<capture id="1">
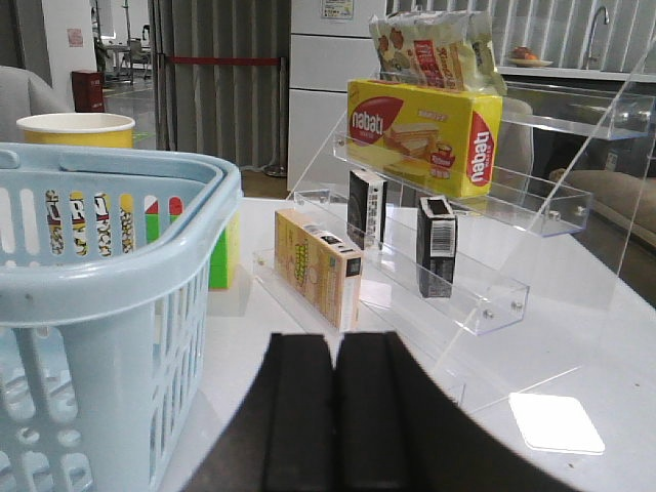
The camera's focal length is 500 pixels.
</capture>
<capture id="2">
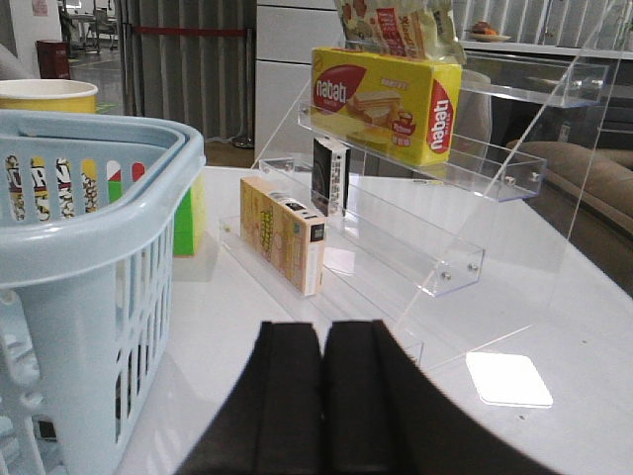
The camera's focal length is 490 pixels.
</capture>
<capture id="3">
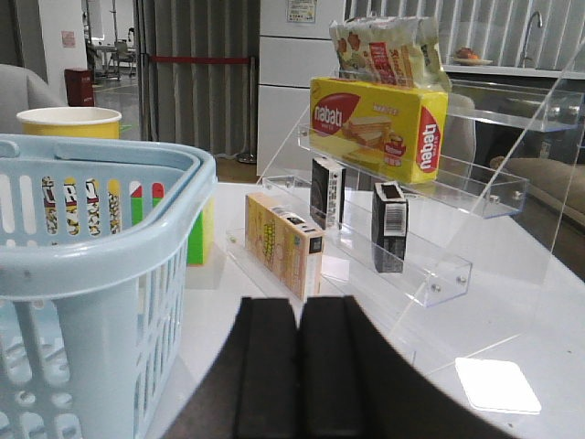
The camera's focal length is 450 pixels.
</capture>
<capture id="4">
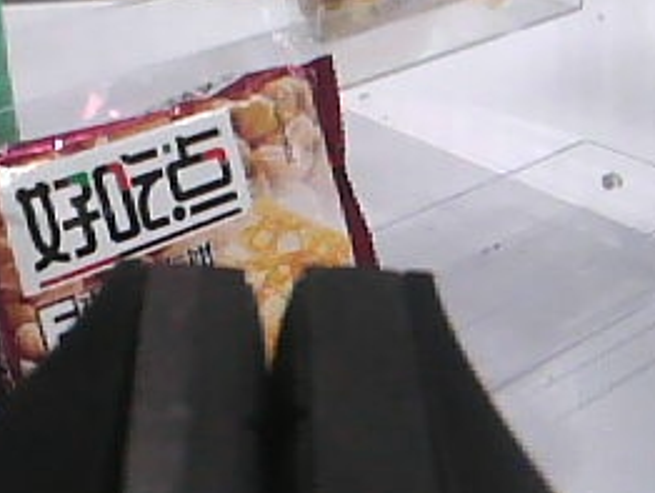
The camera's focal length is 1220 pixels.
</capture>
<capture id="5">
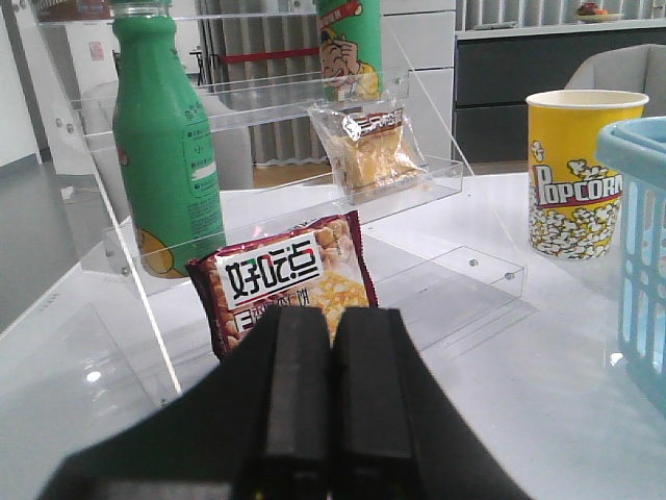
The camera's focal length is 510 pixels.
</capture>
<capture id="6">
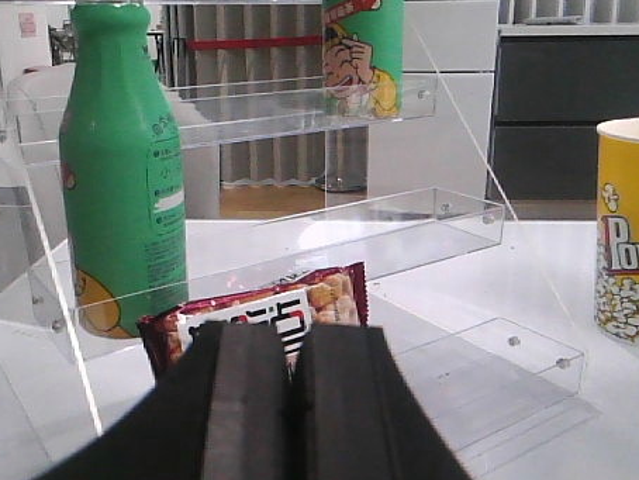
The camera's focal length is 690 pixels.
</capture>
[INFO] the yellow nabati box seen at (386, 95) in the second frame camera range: 477 millimetres
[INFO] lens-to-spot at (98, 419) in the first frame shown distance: 237 millimetres
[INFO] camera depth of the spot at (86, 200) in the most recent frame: 364 millimetres
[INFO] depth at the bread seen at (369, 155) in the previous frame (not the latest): 478 millimetres
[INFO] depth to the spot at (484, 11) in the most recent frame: 3150 millimetres
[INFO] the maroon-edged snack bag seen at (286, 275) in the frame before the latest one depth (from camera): 368 millimetres
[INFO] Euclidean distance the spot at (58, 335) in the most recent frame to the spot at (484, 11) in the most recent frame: 3119 millimetres
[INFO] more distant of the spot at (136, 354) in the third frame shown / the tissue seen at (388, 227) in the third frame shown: The tissue seen at (388, 227) in the third frame shown
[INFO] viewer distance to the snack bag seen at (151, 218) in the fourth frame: 368 millimetres
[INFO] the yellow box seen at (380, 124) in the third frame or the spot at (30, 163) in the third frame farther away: The yellow box seen at (380, 124) in the third frame
